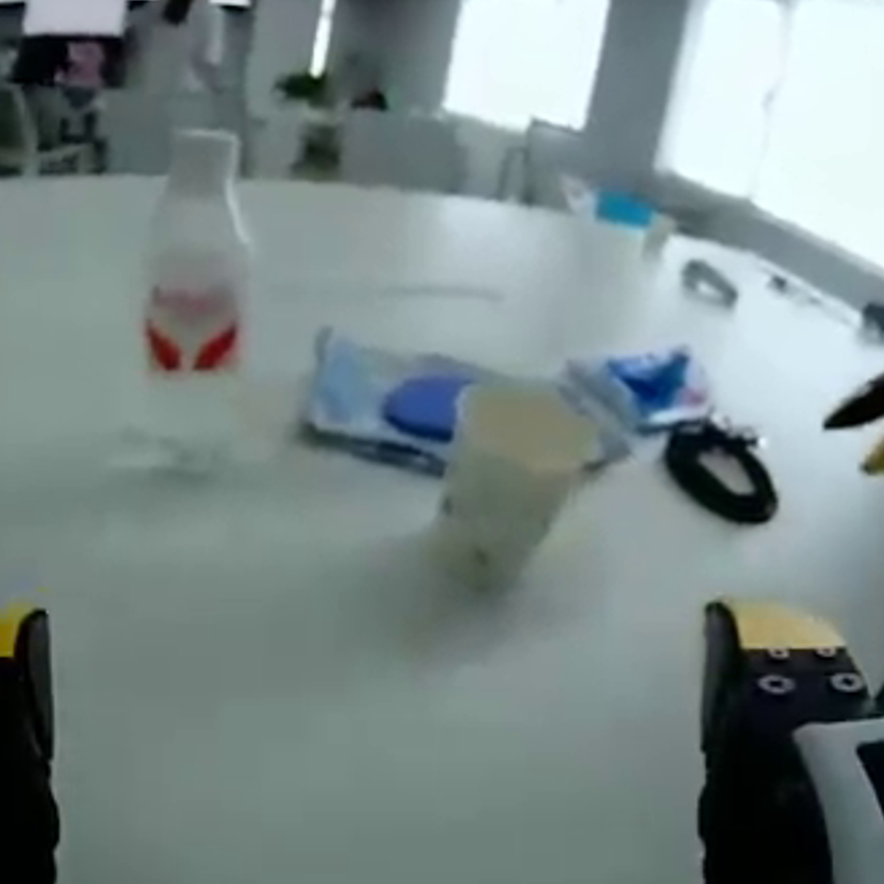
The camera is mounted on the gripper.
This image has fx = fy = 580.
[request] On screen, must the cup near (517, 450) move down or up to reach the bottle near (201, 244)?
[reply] Up.
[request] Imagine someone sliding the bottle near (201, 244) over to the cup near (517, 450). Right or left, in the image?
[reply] Right.
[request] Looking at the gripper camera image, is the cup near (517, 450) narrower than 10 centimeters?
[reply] Yep.
